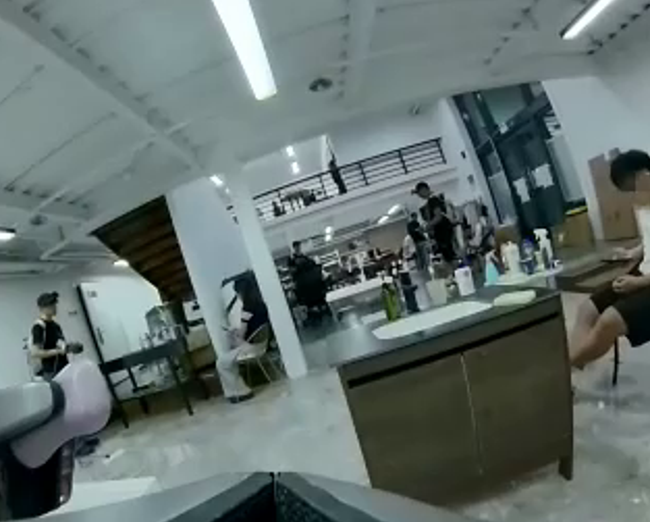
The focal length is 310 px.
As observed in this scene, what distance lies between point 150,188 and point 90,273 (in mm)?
2176

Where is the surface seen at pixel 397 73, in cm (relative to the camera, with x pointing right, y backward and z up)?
(85.0, -340.5, 211.7)

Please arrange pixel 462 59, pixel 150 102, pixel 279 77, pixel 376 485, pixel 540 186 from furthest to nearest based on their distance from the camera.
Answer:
1. pixel 540 186
2. pixel 462 59
3. pixel 279 77
4. pixel 150 102
5. pixel 376 485

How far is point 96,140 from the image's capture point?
8.044ft

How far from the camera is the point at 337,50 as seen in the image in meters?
2.734

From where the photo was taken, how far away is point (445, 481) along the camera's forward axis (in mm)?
908

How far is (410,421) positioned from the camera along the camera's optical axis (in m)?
0.914

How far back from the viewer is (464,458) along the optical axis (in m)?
0.912

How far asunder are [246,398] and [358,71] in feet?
11.353

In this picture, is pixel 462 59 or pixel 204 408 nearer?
pixel 204 408

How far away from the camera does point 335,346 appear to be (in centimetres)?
116.9

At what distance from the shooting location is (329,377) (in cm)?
310.3

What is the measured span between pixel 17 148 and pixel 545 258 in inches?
157.00

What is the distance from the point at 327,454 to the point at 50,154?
3.420 meters

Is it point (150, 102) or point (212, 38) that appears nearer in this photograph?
point (212, 38)

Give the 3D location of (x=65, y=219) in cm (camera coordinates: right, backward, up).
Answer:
(-305.2, -303.3, 61.5)

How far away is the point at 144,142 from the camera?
260.6cm

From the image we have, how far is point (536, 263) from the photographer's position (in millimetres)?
1839

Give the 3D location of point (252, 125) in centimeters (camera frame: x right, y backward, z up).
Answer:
(-80.4, -352.6, 158.7)

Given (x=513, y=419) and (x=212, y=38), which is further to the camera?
(x=212, y=38)

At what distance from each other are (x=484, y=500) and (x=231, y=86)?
3402 millimetres

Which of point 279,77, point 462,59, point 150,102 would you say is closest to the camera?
point 150,102

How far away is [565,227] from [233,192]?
541.9 centimetres
